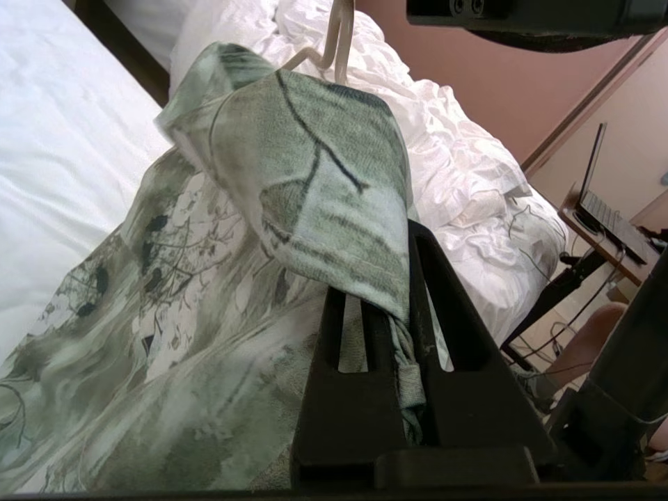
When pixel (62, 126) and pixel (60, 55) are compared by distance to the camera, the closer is pixel (62, 126).
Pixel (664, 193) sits 3.4 m from the camera.
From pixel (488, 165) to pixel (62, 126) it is 1.1 m.
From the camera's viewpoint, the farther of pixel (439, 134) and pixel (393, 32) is pixel (393, 32).
